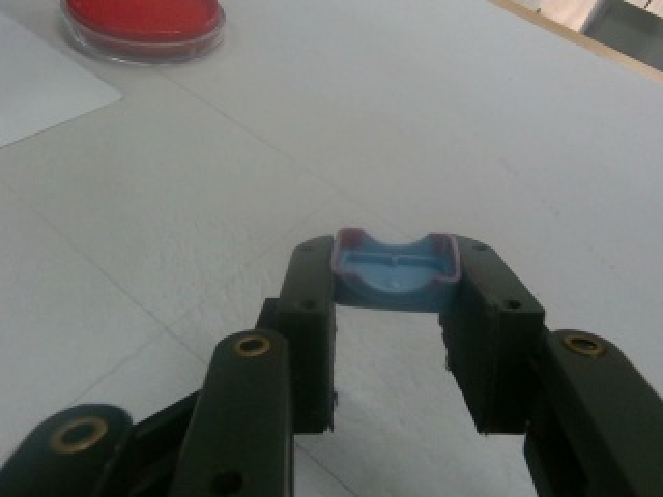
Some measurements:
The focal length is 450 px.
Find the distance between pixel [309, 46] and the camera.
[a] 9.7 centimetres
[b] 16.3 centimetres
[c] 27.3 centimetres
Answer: [c] 27.3 centimetres
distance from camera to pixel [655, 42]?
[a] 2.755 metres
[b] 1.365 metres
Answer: [b] 1.365 metres
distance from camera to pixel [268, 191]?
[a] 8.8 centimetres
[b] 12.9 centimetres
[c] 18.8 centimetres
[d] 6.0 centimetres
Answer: [c] 18.8 centimetres
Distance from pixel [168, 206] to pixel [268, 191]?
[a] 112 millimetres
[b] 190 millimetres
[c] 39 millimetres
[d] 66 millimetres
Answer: [c] 39 millimetres
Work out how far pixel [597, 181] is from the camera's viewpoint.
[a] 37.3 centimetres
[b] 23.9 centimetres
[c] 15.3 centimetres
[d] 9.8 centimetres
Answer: [b] 23.9 centimetres
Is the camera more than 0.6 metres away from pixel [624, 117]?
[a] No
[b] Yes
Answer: [a] No
